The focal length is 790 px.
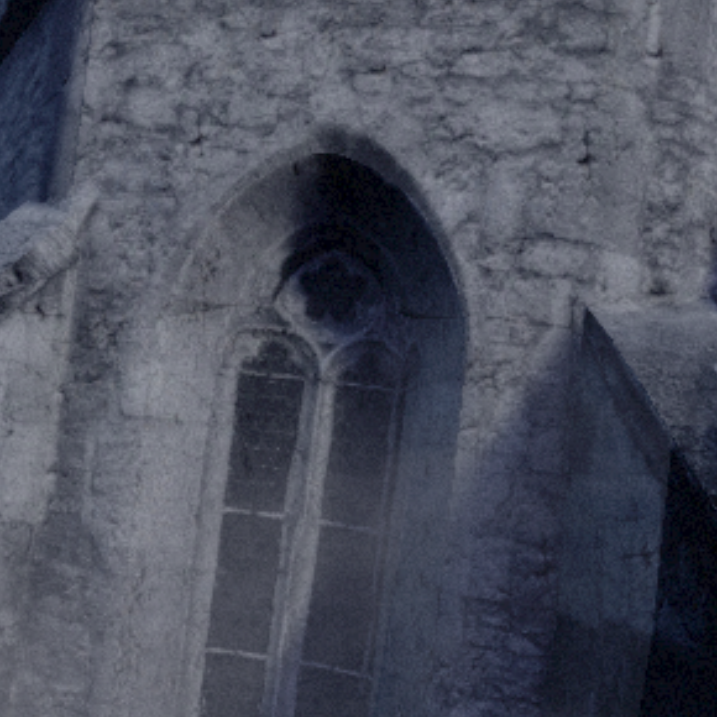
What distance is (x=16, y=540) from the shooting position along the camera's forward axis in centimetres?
327

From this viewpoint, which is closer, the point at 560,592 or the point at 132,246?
the point at 560,592

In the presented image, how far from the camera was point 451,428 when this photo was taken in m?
3.32

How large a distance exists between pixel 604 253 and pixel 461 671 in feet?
5.70

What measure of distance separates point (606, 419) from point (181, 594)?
196 cm

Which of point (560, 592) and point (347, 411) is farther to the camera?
point (347, 411)

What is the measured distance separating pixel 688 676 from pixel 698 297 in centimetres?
169

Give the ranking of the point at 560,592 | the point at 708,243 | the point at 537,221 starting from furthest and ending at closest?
the point at 708,243
the point at 537,221
the point at 560,592

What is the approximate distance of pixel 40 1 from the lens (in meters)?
4.32

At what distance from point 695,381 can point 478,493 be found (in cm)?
87

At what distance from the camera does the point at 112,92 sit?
357cm

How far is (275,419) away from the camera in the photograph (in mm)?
3827

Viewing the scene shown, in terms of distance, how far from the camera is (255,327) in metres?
3.85

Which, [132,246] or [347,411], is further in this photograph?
[347,411]

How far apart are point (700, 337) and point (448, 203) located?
3.49ft

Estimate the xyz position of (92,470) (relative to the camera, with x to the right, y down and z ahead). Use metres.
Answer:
(-1.19, 0.50, 3.35)

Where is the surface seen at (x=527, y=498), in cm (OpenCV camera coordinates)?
(62, 54, 321)

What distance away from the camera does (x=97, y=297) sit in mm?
3456

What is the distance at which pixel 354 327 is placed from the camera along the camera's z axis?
386cm

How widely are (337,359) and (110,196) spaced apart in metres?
1.32

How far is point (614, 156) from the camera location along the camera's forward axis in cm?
345

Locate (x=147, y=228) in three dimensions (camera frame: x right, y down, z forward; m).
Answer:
(-0.97, -0.59, 3.47)

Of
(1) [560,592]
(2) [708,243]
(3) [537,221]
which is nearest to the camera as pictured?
(1) [560,592]
